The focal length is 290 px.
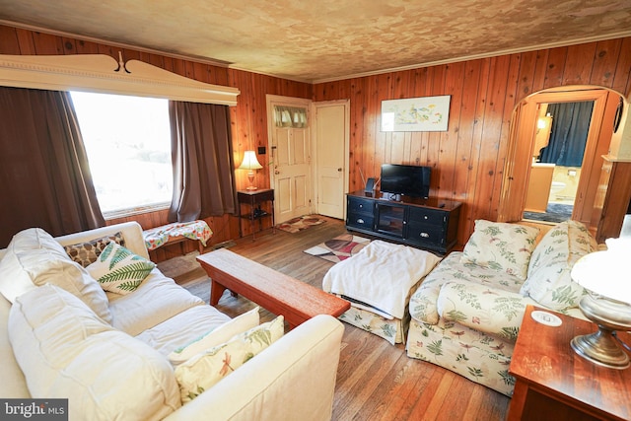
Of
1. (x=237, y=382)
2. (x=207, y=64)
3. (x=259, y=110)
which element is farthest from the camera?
(x=259, y=110)

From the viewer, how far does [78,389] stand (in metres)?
0.73

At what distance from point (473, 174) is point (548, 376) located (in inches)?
124

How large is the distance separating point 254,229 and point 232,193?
31.6 inches

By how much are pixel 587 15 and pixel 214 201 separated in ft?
13.7

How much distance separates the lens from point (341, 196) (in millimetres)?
5281

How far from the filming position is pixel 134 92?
10.1 ft

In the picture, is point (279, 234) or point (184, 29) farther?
point (279, 234)

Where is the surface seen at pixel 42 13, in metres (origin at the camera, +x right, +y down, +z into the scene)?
(-2.09, -1.52, 2.24)

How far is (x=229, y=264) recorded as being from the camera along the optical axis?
2385mm

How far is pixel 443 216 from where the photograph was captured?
3613 mm

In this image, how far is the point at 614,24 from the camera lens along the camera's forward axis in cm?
254

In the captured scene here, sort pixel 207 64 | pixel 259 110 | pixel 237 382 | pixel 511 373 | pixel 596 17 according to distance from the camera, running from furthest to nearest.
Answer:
pixel 259 110, pixel 207 64, pixel 596 17, pixel 511 373, pixel 237 382

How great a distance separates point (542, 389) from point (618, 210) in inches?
117

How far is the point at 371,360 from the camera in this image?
2014 mm

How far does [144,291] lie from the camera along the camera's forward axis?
2.01 meters

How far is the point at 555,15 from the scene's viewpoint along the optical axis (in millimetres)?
2338

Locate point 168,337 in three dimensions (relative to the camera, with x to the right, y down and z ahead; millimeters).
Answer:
(-800, 690, 1585)

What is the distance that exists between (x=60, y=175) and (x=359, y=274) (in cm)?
291

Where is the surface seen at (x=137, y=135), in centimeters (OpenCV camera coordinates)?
(-206, -87, 337)

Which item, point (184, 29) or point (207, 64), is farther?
point (207, 64)

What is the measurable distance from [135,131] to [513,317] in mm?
3886

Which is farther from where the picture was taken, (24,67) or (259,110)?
(259,110)
